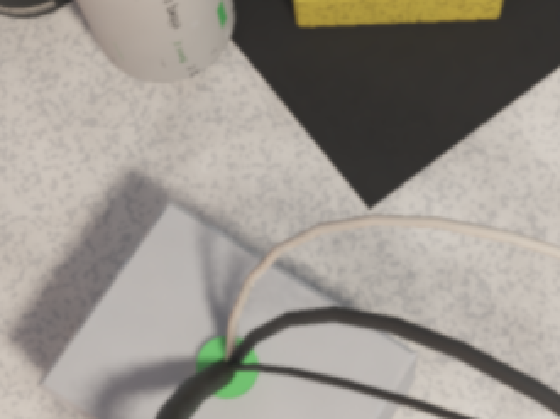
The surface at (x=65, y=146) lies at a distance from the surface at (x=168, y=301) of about 13.9 centimetres.
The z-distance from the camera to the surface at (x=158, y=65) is 61.5 centimetres.
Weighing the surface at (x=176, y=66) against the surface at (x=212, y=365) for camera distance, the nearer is the surface at (x=212, y=365).
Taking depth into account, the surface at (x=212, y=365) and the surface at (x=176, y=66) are 17.0 centimetres apart.
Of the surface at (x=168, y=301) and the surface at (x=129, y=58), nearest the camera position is the surface at (x=168, y=301).
